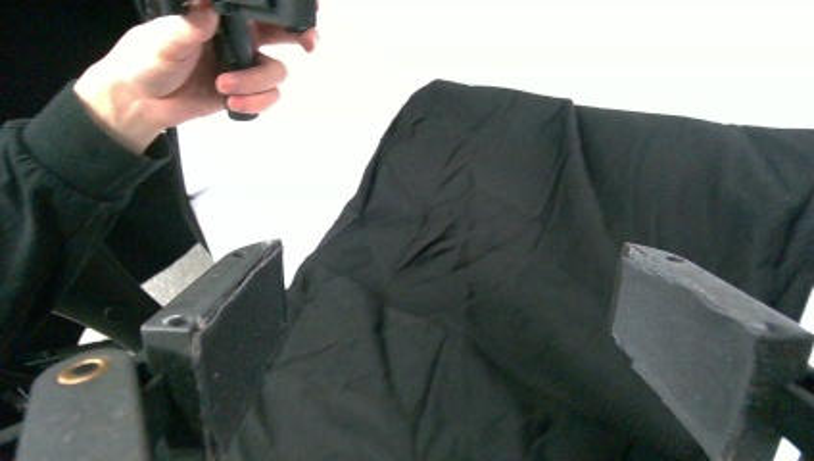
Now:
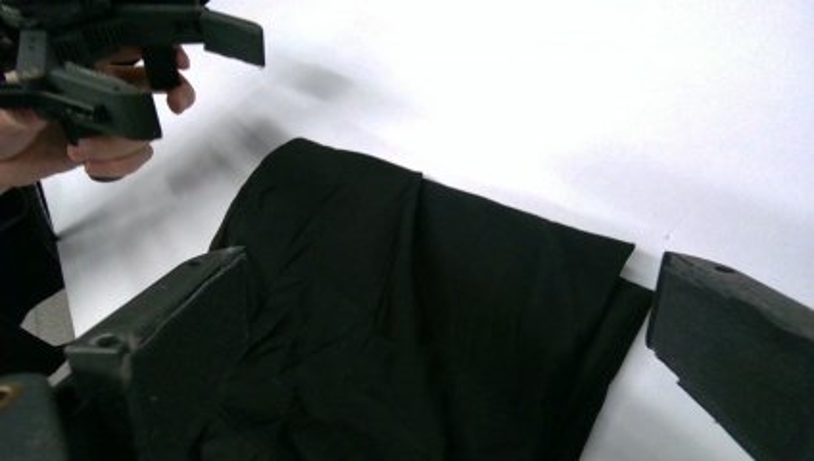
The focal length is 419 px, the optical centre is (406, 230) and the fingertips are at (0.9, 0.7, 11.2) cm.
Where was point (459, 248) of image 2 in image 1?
[627, 157]
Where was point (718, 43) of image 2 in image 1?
out of view
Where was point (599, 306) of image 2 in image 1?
[808, 183]
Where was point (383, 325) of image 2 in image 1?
[555, 225]
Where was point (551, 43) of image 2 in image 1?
out of view
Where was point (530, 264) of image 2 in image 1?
[717, 157]
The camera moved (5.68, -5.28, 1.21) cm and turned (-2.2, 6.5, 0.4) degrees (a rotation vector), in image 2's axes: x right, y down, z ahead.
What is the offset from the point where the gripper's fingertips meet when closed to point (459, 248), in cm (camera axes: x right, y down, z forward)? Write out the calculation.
Same point in image 1: (627, 157)
Lens distortion: small
With the camera's turn undone = (627, 157) rotated by (2.2, -6.5, -0.4) degrees = (570, 143)
Shift in x = 570 - 459 = 111 px
Pixels from centre = 570 - 406 = 164 px
Depth = (focal length · move right - pixels from centre · move ahead) / shift = (419 · 5.68 - 164 · 1.21) / 111 = (2379.92 - 198.44) / 111 = 2181.48 / 111 = 19.7 cm
Right of the camera = (x - centre x) · depth / focal length = (459 - 406) · 19.7 / 419 = 2.5 cm
Down from the camera = (y - centre y) · depth / focal length = (248 - 230) · 19.7 / 419 = 0.8 cm
From the fingertips = (right, down, depth) - fingertips = (2.5, 0.8, 19.7) - (0.9, 0.7, 11.2) = (1.6, 0.1, 8.5) cm
Between the fingers? no
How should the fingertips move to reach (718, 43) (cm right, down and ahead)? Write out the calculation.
Same point in image 1: out of view, so can't triangulate
Estimated depth ≈ 19.5 cm
Right of the camera ≈ 14.7 cm
Down from the camera ≈ -8.8 cm
From the fingertips = (right, down, depth) - fingertips = (14.7, -8.8, 19.5) - (0.9, 0.7, 11.2) = (13.8, -9.5, 8.3) cm
Between the fingers? no
